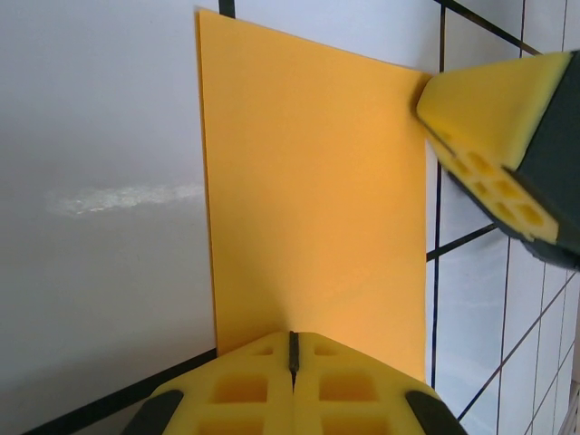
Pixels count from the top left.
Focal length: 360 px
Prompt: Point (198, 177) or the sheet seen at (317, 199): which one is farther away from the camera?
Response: Probably the sheet seen at (317, 199).

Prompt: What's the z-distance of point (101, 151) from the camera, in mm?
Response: Depth: 61mm.

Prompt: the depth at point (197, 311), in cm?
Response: Its depth is about 7.7cm.

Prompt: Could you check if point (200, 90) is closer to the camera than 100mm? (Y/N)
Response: Y.

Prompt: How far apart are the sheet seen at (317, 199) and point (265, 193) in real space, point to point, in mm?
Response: Close to 19mm.

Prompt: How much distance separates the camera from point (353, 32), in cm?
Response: Estimated at 10.2cm.

